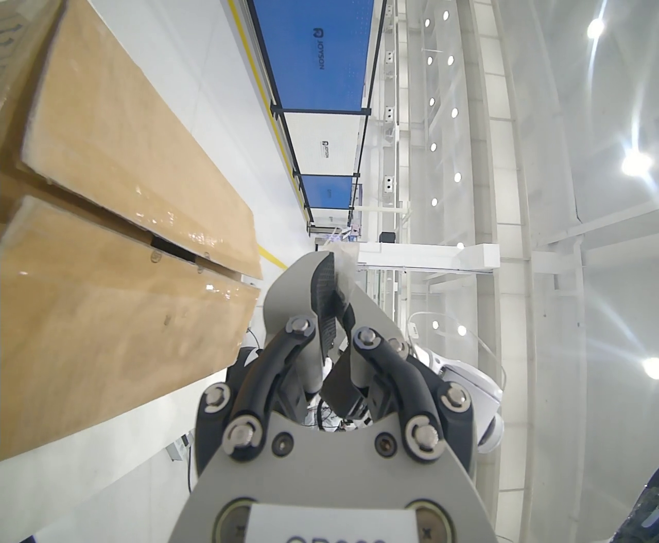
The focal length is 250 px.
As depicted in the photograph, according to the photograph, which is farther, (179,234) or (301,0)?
(301,0)

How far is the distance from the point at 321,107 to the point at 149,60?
77.51 inches

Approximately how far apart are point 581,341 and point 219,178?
18.495 feet

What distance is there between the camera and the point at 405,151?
712.0 cm

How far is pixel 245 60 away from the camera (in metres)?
1.96

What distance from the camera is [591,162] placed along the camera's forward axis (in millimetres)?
3691

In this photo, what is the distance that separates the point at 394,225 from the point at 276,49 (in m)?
5.49

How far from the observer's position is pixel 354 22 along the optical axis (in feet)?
5.93

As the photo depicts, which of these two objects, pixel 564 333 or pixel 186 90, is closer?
pixel 186 90

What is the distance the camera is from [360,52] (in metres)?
2.04

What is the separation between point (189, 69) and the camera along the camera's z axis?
1.30 m

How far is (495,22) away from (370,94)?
6236 millimetres

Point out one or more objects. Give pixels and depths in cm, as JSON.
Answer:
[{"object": "box", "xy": [103, 287], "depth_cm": 14.1}]

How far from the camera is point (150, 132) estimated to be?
0.17 metres

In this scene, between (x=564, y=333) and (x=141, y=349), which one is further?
(x=564, y=333)

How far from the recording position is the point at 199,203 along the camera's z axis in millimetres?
228

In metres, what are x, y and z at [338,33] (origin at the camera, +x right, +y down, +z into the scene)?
(0.004, -1.936, 1.900)

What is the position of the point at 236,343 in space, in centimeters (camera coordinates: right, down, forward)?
(-14.7, 10.5, 35.4)
